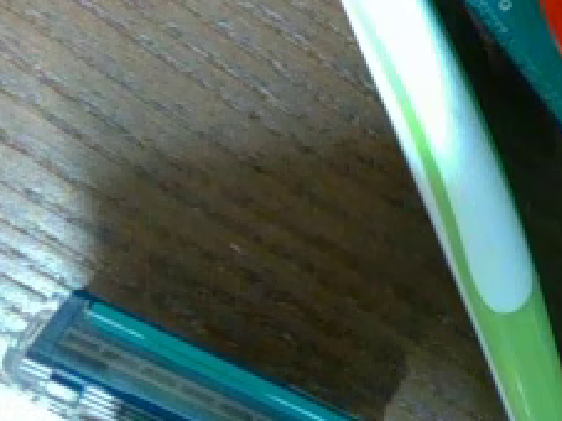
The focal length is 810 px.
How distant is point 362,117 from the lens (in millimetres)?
101

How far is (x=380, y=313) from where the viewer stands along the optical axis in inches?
4.08

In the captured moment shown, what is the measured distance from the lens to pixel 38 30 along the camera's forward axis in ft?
0.337

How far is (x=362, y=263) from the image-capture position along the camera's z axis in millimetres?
103

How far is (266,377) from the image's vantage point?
10.1 centimetres

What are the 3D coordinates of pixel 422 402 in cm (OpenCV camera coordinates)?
(1.8, 2.5, 10.5)

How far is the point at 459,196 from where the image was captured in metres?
0.094

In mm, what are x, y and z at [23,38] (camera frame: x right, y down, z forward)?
(-29, -20, 103)

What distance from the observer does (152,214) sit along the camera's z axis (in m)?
0.105

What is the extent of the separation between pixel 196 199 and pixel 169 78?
0.049ft

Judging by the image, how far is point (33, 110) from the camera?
0.104 metres

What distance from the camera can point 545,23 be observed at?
0.079 metres

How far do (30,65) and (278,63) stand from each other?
0.094 feet

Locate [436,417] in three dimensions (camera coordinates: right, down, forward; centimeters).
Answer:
(2.0, 2.7, 10.5)

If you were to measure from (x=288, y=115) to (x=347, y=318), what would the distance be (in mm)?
27

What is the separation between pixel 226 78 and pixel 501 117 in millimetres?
34
